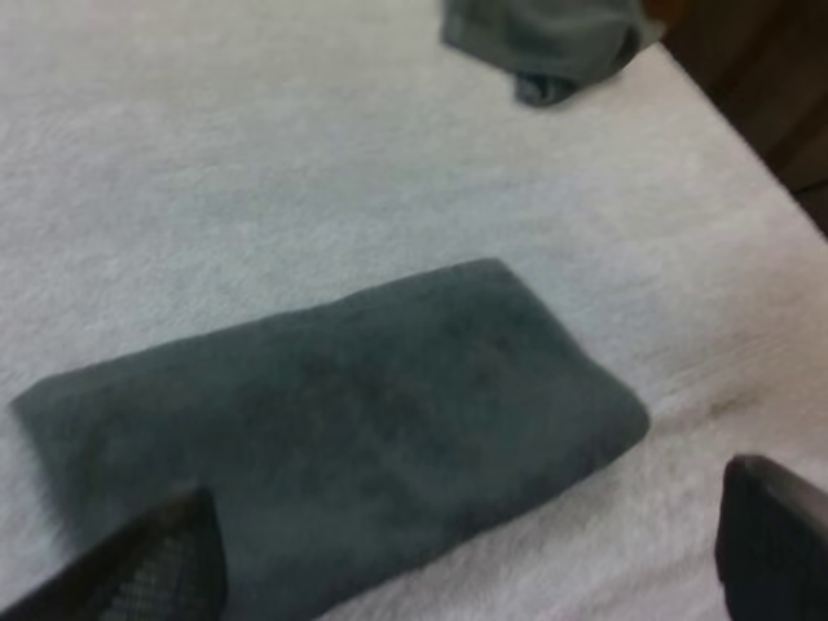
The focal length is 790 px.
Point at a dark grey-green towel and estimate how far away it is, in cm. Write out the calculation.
Pixel: (366, 430)
Opposite edges: (69, 530), (608, 375)
Size in the image = √((608 - 69)² + (530 - 375)²) = 561 px
Actual size ≈ 29.7 cm
Distance from the camera = focal length × actual size / size in the image = 790 × 29.7 / 561 = 41.8 cm
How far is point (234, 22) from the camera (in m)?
0.520
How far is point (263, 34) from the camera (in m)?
0.525
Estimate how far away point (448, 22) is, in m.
0.606
